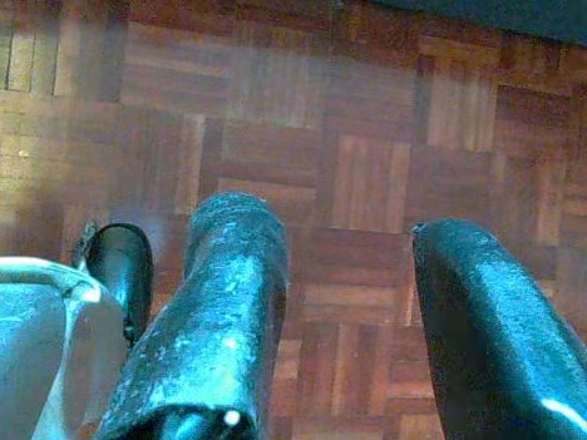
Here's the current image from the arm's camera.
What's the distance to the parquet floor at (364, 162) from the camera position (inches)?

Approximately 27.8 in.

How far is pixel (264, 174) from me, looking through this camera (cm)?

Estimated at 68.2 cm.

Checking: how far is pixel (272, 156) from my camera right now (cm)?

Somewhere near 68.2 cm.

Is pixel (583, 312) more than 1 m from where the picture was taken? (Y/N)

N

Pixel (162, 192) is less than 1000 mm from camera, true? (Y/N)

Y

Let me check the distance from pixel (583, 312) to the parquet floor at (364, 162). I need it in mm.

It's about 448 mm.

